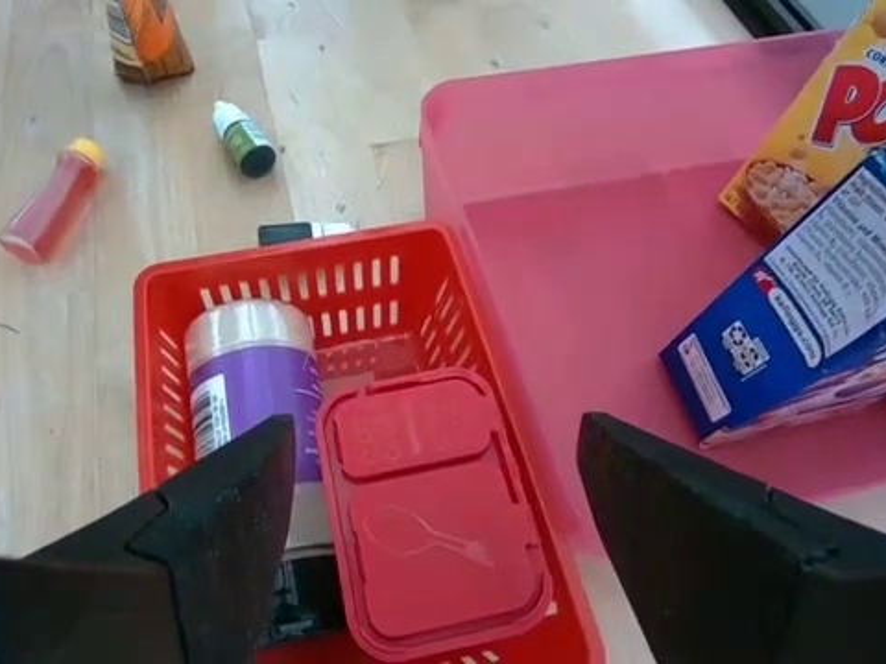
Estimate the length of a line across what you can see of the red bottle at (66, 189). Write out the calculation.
Real size ≈ 6.5 cm
Edges: (17, 255), (99, 148)
Apparent size = √((99 − 17)² + (255 − 148)²) = 135 px
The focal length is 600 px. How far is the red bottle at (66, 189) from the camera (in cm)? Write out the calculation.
Depth = focal length × real size ÷ apparent size = 600 × 6.5 ÷ 135 = 28.9 cm
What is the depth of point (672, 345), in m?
0.241
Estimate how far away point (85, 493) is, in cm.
22.4
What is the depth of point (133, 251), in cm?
27.8
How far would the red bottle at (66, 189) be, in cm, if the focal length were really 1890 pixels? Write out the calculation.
Depth = focal length × real size ÷ apparent size = 1890 × 6.5 ÷ 135 = 91.0 cm
